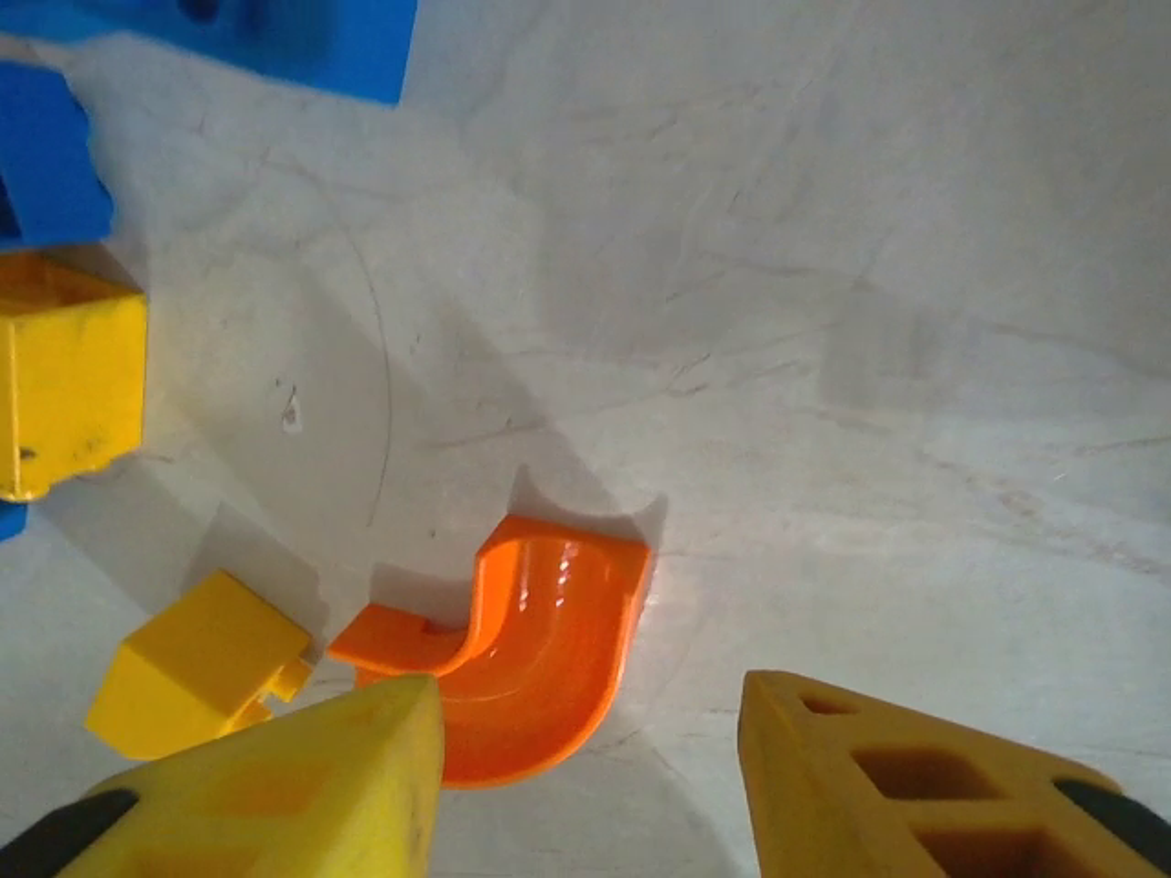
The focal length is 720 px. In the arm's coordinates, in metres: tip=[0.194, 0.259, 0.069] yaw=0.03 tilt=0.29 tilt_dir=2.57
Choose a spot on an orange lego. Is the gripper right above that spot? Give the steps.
Orange lego: pixel (531, 675)
Where the gripper would land: (655, 531)
Error right in the picture: about -0.024 m
Error up in the picture: about -0.032 m
Picture right, in the arm's axes = (cos(yaw), sin(yaw)) = (cos(0.03), sin(0.03)) = (1.000, 0.030)
Picture up, in the arm's axes = (-sin(yaw), cos(yaw)) = (-0.030, 1.000)
Move = error right * picture right + error up * picture up = -0.024 * (1.000, 0.030) + (-0.032) * (-0.030, 1.000) = (-0.023, -0.033) m
Goal = tip + move = (0.194, 0.259) + (-0.023, -0.033) = (0.171, 0.226) m
Distance to move = sqrt((-0.023)^2 + (-0.033)^2) = 0.040 m
Lined up (within 0.02 m)? 0.040 >= 0.02, so no
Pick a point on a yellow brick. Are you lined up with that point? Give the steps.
Yellow brick: pixel (70, 328)
Where the gripper would land: (655, 531)
Error right in the picture: about -0.113 m
Error up in the picture: about 0.042 m
Picture right, in the arm's axes = (cos(yaw), sin(yaw)) = (cos(0.03), sin(0.03)) = (1.000, 0.030)
Picture up, in the arm's axes = (-sin(yaw), cos(yaw)) = (-0.030, 1.000)
Move = error right * picture right + error up * picture up = -0.113 * (1.000, 0.030) + 0.042 * (-0.030, 1.000) = (-0.114, 0.039) m
Goal = tip + move = (0.194, 0.259) + (-0.114, 0.039) = (0.080, 0.298) m
Distance to move = sqrt((-0.114)^2 + 0.039^2) = 0.120 m
Lined up (within 0.02 m)? 0.120 >= 0.02, so no
